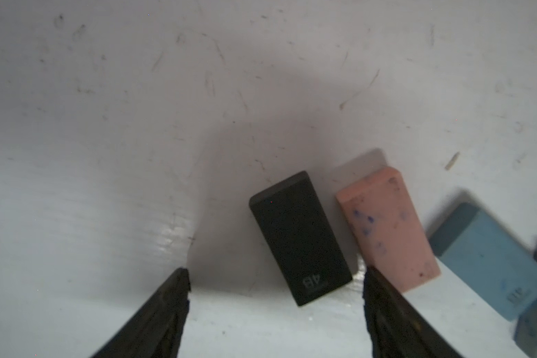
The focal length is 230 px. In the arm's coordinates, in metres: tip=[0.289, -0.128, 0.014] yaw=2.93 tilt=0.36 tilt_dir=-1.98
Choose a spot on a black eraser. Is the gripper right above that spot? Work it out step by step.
Black eraser: at (287, 210)
Where the gripper would land: (273, 271)
Offset right in the picture ≈ 0.005 m
Offset up in the picture ≈ 0.030 m
Picture right, in the arm's axes = (cos(yaw), sin(yaw)) = (cos(2.93), sin(2.93)) = (-0.978, 0.210)
Picture up, in the arm's axes = (-sin(yaw), cos(yaw)) = (-0.210, -0.978)
Move = offset right × picture right + offset up × picture up = 0.005 × (-0.978, 0.210) + 0.030 × (-0.210, -0.978) = (-0.011, -0.028) m
Goal = tip + move = (0.289, -0.128) + (-0.011, -0.028) = (0.278, -0.156) m
Distance to move = √((-0.011)² + (-0.028)²) = 0.030 m
Lined up (within 0.02 m)? 0.030 ≥ 0.02, so no
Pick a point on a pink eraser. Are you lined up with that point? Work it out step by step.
Pink eraser: at (375, 201)
Where the gripper would land: (273, 271)
Offset right in the picture ≈ 0.038 m
Offset up in the picture ≈ 0.033 m
Picture right, in the arm's axes = (cos(yaw), sin(yaw)) = (cos(2.93), sin(2.93)) = (-0.978, 0.210)
Picture up, in the arm's axes = (-sin(yaw), cos(yaw)) = (-0.210, -0.978)
Move = offset right × picture right + offset up × picture up = 0.038 × (-0.978, 0.210) + 0.033 × (-0.210, -0.978) = (-0.044, -0.024) m
Goal = tip + move = (0.289, -0.128) + (-0.044, -0.024) = (0.245, -0.152) m
Distance to move = √((-0.044)² + (-0.024)²) = 0.050 m
Lined up (within 0.02 m)? 0.050 ≥ 0.02, so no
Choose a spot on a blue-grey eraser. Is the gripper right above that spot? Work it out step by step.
Blue-grey eraser: at (471, 243)
Where the gripper would land: (273, 271)
Offset right in the picture ≈ 0.076 m
Offset up in the picture ≈ 0.016 m
Picture right, in the arm's axes = (cos(yaw), sin(yaw)) = (cos(2.93), sin(2.93)) = (-0.978, 0.210)
Picture up, in the arm's axes = (-sin(yaw), cos(yaw)) = (-0.210, -0.978)
Move = offset right × picture right + offset up × picture up = 0.076 × (-0.978, 0.210) + 0.016 × (-0.210, -0.978) = (-0.078, 0.000) m
Goal = tip + move = (0.289, -0.128) + (-0.078, 0.000) = (0.211, -0.128) m
Distance to move = √((-0.078)² + 0.000²) = 0.078 m
Lined up (within 0.02 m)? 0.078 ≥ 0.02, so no
